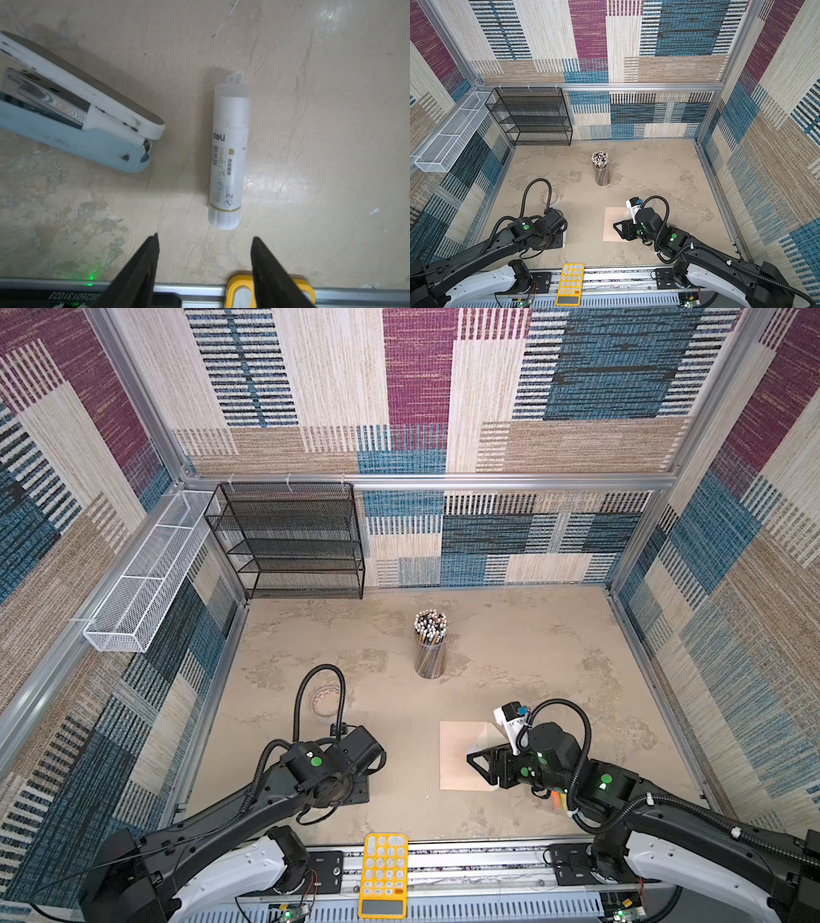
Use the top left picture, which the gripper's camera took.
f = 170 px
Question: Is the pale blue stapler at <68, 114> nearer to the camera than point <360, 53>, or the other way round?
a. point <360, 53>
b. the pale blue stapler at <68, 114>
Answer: b. the pale blue stapler at <68, 114>

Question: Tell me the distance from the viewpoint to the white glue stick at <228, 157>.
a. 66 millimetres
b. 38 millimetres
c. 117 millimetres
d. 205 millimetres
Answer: c. 117 millimetres

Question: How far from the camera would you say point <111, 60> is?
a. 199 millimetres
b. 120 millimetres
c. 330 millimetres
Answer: b. 120 millimetres

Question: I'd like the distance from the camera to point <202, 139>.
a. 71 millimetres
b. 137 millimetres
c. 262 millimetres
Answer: b. 137 millimetres

